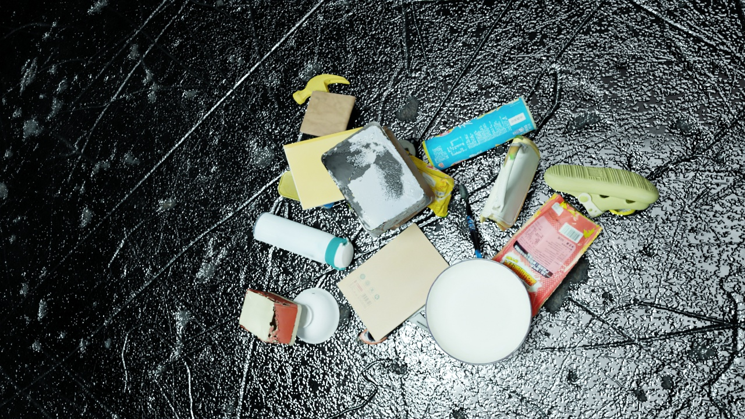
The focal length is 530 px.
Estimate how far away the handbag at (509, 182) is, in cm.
95.7
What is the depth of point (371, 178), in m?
0.954
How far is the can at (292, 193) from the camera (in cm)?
115.6
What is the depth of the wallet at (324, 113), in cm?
117.1
